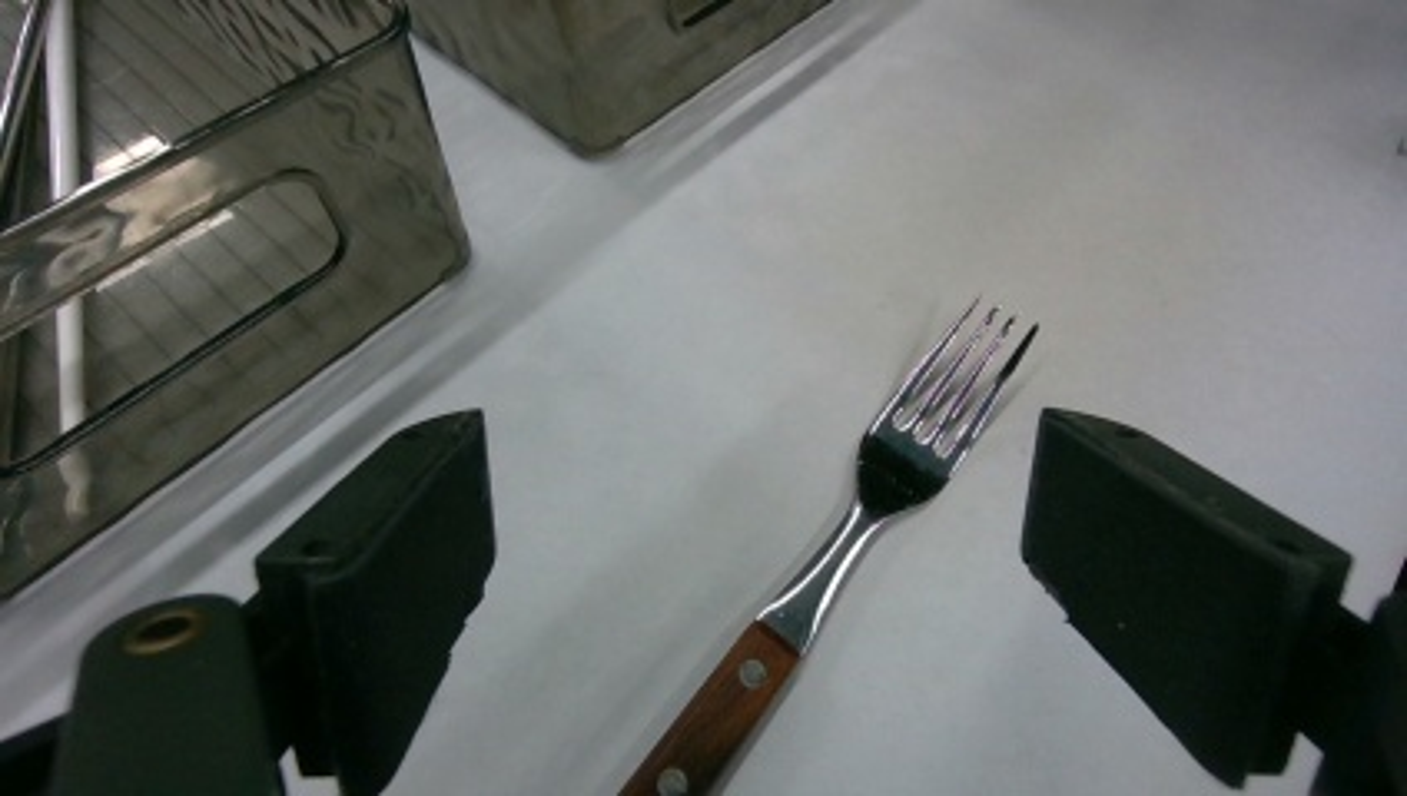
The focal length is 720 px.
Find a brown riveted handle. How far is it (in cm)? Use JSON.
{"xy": [741, 694], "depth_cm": 15.2}
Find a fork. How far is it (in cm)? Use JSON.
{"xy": [924, 429], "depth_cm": 19.2}
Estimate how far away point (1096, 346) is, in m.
0.21
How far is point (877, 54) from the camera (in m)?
0.27
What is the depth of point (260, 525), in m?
0.17
